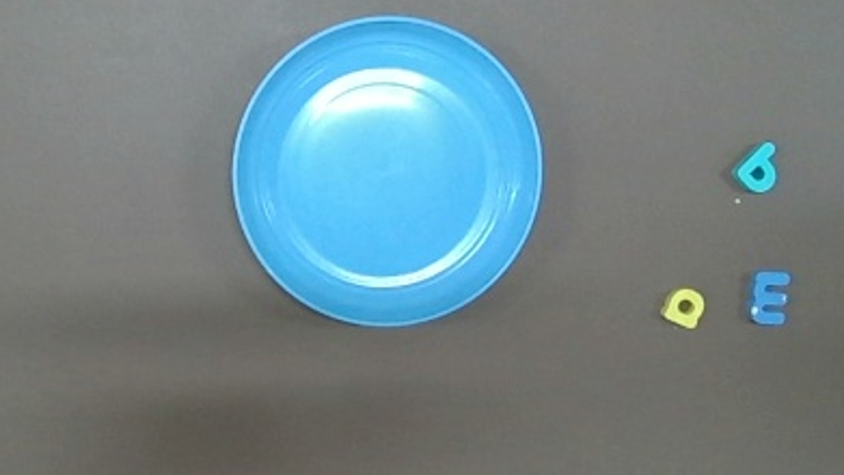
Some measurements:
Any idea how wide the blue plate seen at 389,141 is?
197 mm
